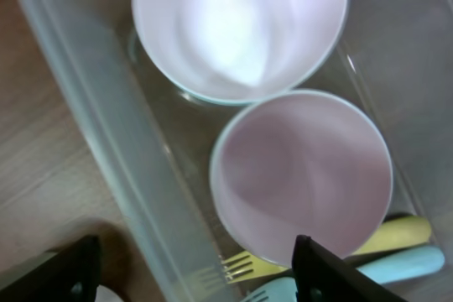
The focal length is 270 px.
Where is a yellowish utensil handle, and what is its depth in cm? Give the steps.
Location: (402, 233)
Endpoints: (388, 221), (393, 249)
Apparent size = √((393 − 388)² + (249 − 221)²) = 28 px
True size ≈ 2.1 cm
Depth = focal length × true size / apparent size = 270 × 2.1 / 28 = 20.2 cm
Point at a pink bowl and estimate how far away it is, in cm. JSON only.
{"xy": [301, 171], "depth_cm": 20.9}
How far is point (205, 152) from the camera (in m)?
0.222
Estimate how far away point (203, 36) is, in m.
0.155
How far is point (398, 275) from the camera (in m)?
0.208
